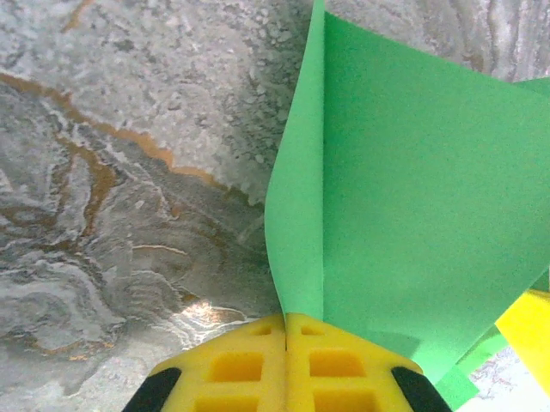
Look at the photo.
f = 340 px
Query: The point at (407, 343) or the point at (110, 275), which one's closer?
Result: the point at (110, 275)
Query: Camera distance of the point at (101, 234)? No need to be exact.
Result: roughly 8 centimeters
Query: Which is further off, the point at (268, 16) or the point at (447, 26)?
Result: the point at (447, 26)
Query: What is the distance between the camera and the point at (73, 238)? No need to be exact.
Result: roughly 8 centimeters
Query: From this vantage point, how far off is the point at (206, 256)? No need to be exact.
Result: roughly 9 centimeters
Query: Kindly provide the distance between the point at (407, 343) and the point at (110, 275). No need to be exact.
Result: roughly 10 centimeters
